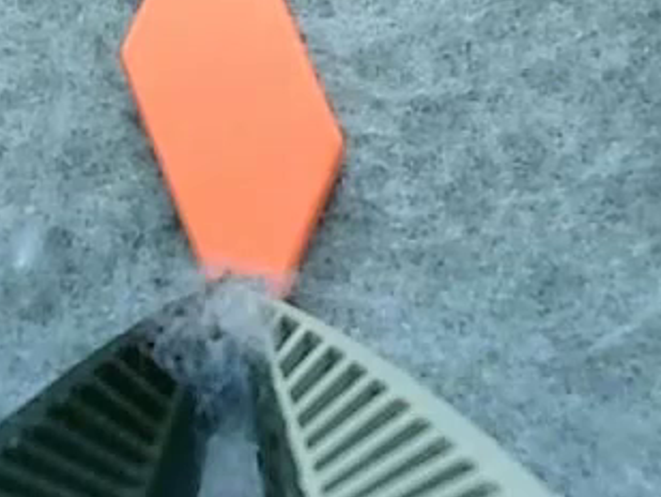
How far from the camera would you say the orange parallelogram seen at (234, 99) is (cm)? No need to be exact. 13
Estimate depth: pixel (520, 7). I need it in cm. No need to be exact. 14
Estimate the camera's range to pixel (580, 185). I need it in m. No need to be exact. 0.14
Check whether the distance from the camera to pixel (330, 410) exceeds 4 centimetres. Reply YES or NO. YES
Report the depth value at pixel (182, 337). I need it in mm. 119
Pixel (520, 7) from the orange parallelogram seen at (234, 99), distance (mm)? 45
